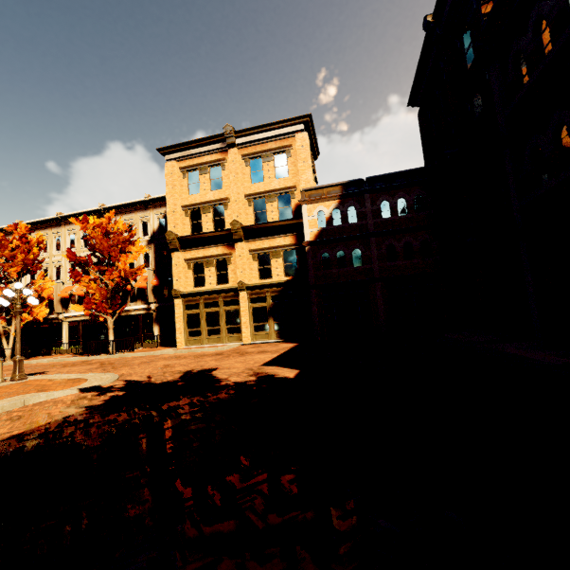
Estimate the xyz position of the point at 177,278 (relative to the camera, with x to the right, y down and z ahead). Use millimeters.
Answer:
(-7837, -493, 22111)

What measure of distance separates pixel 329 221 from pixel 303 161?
475 cm

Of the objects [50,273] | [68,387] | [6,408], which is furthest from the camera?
[50,273]

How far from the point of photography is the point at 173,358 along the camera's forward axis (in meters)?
16.0

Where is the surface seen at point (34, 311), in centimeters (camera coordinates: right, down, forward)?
(-2045, 216, 2461)

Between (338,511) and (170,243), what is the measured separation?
2212 centimetres

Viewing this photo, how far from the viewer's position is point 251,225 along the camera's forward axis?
20766 mm

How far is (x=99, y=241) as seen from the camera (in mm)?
20318

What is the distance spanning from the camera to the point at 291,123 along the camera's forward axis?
68.8ft

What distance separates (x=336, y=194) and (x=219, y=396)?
52.3ft

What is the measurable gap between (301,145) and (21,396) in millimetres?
19814

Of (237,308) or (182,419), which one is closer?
(182,419)

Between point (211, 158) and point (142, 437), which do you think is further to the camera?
point (211, 158)

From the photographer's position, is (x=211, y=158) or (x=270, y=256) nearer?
(x=270, y=256)

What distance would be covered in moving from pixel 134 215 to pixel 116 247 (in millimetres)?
8549

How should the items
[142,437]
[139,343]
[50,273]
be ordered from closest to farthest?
[142,437] → [139,343] → [50,273]

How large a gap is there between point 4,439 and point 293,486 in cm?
514

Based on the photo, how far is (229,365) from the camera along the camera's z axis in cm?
1150

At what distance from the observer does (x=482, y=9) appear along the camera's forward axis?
1158 centimetres

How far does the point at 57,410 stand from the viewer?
6604 mm

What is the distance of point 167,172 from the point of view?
75.3 ft

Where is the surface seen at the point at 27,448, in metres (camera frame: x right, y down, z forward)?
(-3.79, 2.40, 4.43)

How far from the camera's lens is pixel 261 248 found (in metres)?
20.9
